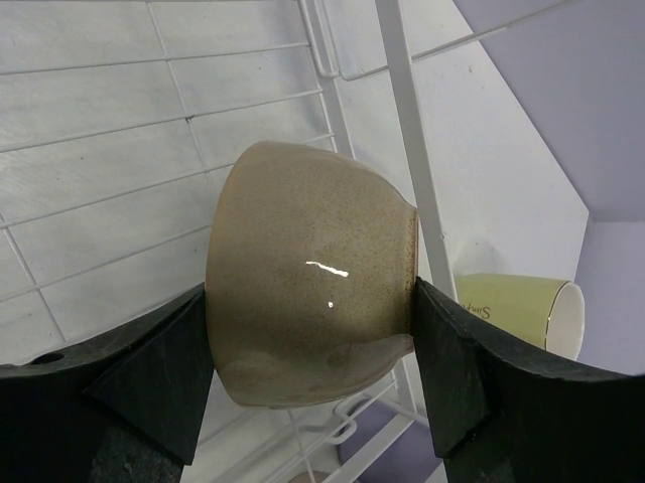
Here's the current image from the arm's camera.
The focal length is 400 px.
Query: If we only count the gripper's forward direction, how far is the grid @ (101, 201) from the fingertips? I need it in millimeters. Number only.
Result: 64
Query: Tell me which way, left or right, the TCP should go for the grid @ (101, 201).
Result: left
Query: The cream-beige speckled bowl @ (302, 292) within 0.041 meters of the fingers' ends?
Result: yep
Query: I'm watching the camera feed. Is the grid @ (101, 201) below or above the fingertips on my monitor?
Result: above
